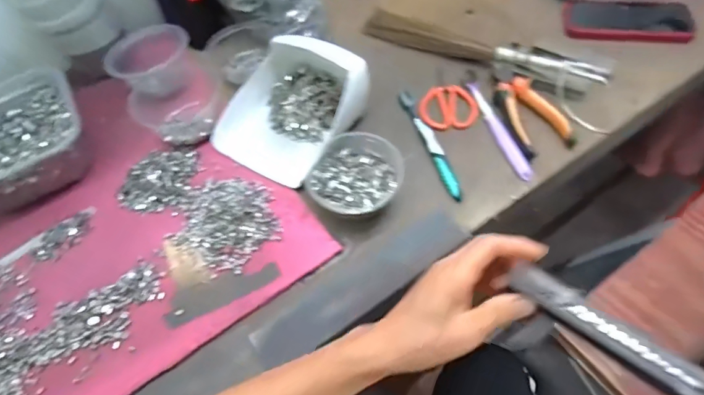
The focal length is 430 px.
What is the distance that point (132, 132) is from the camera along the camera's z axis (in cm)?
56.8

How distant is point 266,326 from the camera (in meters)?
0.438

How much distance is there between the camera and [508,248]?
332 mm

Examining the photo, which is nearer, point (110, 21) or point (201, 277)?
point (201, 277)

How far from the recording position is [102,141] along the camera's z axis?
0.539m

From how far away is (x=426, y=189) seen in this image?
0.504 metres

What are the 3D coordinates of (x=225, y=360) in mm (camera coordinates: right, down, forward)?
(-124, 161, 425)

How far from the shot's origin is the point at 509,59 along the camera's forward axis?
0.580 metres

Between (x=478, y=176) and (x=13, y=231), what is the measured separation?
571 millimetres

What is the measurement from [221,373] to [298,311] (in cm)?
9.3

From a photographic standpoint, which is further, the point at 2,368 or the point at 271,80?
the point at 271,80

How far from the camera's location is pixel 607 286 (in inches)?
18.21

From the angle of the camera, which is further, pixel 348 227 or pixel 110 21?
pixel 110 21

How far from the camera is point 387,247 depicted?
18.51 inches

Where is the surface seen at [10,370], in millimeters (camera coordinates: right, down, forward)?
(-333, 168, 422)

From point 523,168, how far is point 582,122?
0.102 m

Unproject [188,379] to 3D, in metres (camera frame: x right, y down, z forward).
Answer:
(-0.158, 0.177, 0.420)

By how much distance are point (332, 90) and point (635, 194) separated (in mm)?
916

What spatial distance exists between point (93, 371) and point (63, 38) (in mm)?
429

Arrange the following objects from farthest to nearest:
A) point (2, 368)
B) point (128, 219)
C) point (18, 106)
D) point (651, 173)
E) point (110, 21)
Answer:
point (651, 173) > point (110, 21) > point (18, 106) > point (128, 219) > point (2, 368)

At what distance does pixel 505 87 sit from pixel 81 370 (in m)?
0.572

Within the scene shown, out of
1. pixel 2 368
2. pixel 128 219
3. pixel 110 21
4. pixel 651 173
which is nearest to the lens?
pixel 2 368

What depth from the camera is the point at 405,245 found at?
0.471m
